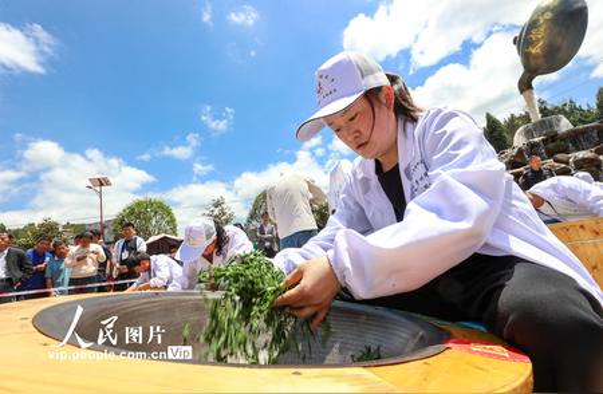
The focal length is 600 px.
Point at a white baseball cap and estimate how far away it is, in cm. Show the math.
Location: (341, 87)
Edges: (296, 136), (370, 58)
Size in pixels = √((370 − 296)² + (136 − 58)²) = 108 px
True size ≈ 24.0 cm
Distance from the camera = focal length × true size / size in pixels = 600 × 24.0 / 108 = 133.3 cm
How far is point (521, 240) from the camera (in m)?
1.188
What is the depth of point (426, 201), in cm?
116.3
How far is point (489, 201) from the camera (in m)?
1.152
